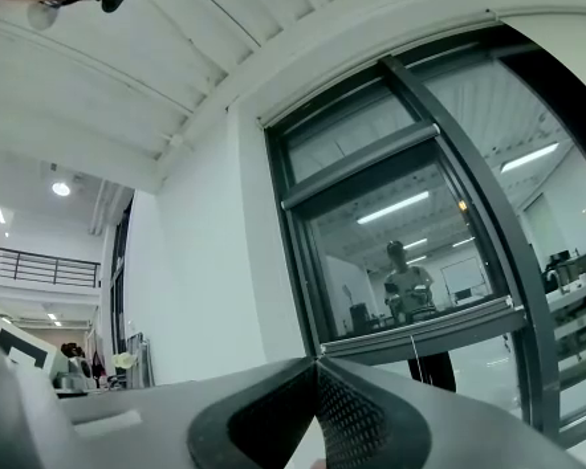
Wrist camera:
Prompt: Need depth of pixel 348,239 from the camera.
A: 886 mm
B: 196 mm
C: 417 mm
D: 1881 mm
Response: A

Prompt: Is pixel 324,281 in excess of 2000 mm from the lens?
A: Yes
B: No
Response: B

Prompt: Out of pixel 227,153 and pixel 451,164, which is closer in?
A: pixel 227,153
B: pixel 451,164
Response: B

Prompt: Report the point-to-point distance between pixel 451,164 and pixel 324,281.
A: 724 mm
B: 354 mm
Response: A

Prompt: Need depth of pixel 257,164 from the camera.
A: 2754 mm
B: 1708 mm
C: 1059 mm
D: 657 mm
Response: C

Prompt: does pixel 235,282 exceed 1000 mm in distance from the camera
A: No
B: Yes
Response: A

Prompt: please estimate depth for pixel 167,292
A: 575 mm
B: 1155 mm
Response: B

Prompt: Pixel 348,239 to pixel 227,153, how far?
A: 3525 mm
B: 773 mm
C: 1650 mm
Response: B

